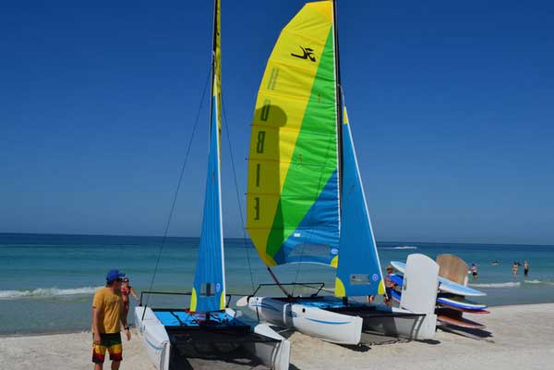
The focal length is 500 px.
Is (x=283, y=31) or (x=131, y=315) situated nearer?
(x=283, y=31)

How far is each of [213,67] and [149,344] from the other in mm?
3631

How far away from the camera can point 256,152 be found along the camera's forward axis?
10031 mm

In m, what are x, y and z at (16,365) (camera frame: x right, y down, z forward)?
(-3.55, 2.46, 6.80)

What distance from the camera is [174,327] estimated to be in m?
6.59

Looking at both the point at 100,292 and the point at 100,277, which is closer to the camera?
the point at 100,292

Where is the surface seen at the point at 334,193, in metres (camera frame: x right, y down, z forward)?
(1.16, 0.18, 10.02)

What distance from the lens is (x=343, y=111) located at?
9.69 metres

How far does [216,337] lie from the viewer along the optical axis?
248 inches

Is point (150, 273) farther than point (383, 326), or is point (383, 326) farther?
point (150, 273)

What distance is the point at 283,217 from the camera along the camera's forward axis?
10.1 m

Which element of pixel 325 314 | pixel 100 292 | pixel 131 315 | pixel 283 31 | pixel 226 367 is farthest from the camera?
pixel 131 315

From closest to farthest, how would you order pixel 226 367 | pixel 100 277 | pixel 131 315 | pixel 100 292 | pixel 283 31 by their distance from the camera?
pixel 100 292, pixel 226 367, pixel 283 31, pixel 131 315, pixel 100 277

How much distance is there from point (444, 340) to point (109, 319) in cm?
628

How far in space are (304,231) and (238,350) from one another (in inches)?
140

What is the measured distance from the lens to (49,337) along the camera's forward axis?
8836 millimetres

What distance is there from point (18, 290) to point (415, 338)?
1482 centimetres

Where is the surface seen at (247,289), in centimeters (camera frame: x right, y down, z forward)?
(-111, 402, 1914)

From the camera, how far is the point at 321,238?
33.0ft

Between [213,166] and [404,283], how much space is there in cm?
471

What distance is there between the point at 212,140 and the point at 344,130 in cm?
388

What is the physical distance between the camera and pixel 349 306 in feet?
29.3

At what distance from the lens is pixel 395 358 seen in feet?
24.3
